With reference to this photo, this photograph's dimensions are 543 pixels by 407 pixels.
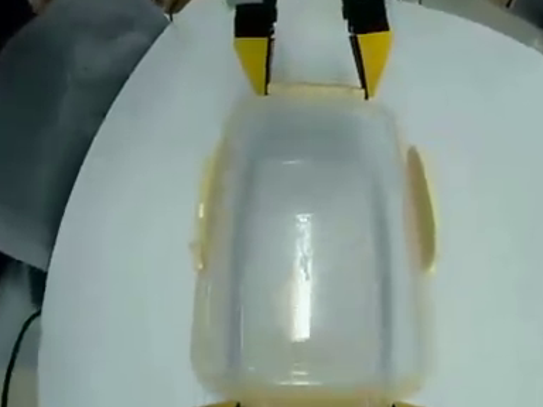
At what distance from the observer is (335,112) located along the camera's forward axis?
0.846 feet

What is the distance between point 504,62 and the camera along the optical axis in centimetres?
35.5

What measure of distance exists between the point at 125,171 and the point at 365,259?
0.224m

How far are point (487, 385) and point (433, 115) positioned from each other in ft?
0.858

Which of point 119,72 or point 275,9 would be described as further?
point 119,72

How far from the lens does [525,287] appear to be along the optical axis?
17.6cm

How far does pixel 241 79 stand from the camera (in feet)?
1.011

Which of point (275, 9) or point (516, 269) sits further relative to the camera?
point (516, 269)

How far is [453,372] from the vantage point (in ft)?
0.501

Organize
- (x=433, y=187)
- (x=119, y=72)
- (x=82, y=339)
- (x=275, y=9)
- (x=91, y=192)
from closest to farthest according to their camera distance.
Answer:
(x=275, y=9) < (x=82, y=339) < (x=433, y=187) < (x=91, y=192) < (x=119, y=72)

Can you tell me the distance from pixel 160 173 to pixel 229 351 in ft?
0.532

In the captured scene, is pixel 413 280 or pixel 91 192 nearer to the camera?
pixel 413 280

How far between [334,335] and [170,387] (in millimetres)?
118

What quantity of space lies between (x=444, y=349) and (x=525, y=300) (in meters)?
0.095

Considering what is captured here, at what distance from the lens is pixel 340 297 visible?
0.616ft

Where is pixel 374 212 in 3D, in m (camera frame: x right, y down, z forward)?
(0.078, 0.006, 0.218)

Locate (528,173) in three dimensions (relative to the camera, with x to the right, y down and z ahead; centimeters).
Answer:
(27.2, -5.0, 23.5)

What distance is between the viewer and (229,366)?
0.523ft

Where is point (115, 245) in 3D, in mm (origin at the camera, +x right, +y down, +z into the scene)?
(-129, 28, 220)

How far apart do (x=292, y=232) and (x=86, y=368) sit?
0.193 metres

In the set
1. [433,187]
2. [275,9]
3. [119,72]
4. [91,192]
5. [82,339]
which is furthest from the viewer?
[119,72]

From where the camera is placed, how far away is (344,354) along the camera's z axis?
167 mm

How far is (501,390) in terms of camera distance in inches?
5.44
